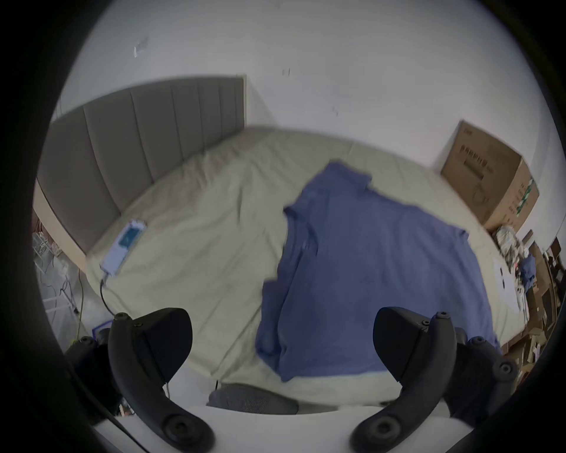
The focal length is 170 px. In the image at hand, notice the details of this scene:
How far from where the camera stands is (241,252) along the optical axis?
281mm

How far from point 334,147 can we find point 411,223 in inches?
20.58

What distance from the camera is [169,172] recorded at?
478mm

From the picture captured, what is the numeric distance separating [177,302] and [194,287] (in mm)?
37

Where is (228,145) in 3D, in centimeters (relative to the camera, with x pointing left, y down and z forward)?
(24.5, -36.7, 66.7)

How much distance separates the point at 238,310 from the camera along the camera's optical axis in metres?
0.209

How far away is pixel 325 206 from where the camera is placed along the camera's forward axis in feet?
1.280

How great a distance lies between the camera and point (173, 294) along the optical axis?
21.1 cm

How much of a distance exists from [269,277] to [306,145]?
65.2 centimetres

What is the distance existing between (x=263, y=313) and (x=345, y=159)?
0.656 meters

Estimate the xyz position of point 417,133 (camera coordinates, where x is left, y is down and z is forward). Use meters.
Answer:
(-0.883, -0.617, 0.749)

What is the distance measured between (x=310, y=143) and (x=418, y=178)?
584 mm

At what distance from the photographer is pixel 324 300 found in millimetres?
229

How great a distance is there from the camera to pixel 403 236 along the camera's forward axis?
34.2 cm

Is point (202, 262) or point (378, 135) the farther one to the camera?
point (378, 135)

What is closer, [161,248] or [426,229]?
[161,248]

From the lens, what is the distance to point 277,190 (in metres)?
0.419

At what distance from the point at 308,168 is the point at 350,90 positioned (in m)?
0.720

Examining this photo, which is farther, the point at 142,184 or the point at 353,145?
the point at 353,145

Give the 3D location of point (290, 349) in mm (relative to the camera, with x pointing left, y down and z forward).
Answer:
(-9, 151, 171)

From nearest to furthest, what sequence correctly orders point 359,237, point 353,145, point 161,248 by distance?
point 161,248 < point 359,237 < point 353,145

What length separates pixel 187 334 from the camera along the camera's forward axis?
6.7cm

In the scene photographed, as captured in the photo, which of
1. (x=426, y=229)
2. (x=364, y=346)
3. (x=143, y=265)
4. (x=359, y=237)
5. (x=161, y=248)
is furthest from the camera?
(x=426, y=229)
